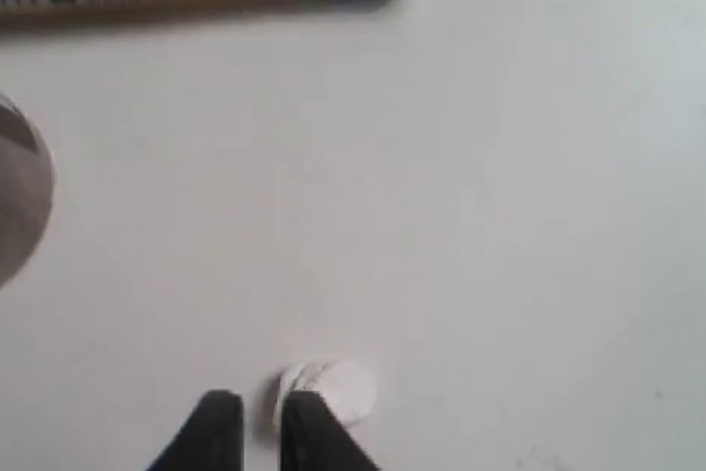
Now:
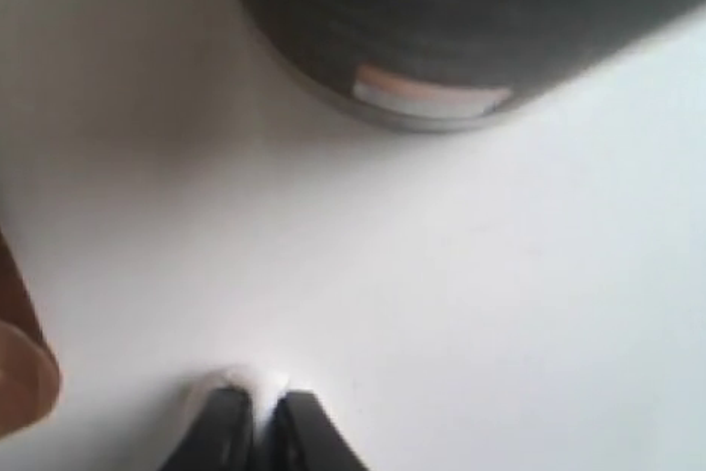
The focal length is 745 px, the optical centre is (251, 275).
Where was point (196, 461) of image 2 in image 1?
on the gripper
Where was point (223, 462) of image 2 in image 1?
on the gripper
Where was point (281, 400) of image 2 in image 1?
on the gripper
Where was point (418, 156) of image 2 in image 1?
out of view
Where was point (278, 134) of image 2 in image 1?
out of view
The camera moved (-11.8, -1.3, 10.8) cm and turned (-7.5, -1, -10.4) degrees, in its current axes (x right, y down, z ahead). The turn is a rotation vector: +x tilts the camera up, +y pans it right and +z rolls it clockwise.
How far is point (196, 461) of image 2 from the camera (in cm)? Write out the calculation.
Same point in image 1: it moves with the camera, so can't triangulate
Estimated depth ≈ 9.2 cm
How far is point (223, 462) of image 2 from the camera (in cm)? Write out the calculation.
Same point in image 1: it moves with the camera, so can't triangulate
Estimated depth ≈ 9.1 cm
